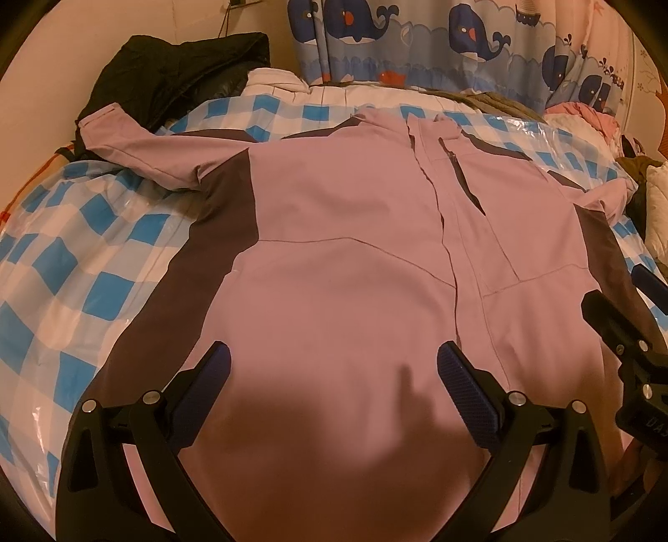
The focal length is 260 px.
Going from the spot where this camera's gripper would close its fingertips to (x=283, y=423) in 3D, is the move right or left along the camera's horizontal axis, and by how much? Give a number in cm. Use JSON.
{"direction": "left", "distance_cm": 2.7}

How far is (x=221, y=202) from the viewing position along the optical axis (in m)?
0.240

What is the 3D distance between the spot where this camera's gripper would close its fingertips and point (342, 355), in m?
0.023

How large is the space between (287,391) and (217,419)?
0.048m

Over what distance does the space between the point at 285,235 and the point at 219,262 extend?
2.39 inches

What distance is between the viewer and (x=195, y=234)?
0.230 m

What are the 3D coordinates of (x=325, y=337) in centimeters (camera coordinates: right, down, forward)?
(-0.4, 4.1, 15.4)

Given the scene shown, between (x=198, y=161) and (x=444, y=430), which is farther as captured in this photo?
(x=198, y=161)

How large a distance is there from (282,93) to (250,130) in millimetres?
188

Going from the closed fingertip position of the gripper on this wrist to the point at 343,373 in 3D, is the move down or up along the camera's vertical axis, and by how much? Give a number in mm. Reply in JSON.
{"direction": "down", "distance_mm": 24}

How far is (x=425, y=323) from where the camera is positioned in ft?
0.527

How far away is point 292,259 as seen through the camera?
18.8 centimetres

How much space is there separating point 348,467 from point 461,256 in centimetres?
18.6

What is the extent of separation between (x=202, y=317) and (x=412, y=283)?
0.154 meters

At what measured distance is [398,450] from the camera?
11.3 cm

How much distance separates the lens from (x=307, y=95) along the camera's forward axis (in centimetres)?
50.5

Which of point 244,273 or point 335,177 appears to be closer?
point 244,273

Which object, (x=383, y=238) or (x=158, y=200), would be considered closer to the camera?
(x=383, y=238)

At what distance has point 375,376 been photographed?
0.140m

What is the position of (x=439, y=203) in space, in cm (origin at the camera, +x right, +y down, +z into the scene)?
(11.3, -7.2, 24.9)

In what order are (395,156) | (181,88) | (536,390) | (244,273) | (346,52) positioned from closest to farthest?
(536,390) → (244,273) → (395,156) → (181,88) → (346,52)

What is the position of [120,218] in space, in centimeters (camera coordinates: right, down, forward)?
(-31.2, -7.9, 27.6)

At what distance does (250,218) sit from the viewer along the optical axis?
232 millimetres

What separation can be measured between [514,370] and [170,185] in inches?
14.94

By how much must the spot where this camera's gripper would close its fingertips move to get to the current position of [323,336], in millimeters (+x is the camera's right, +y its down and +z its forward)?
(-5, 5, 24)

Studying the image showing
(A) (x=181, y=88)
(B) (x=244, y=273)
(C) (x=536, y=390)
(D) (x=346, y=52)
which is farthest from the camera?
(D) (x=346, y=52)

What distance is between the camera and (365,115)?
1.251 ft
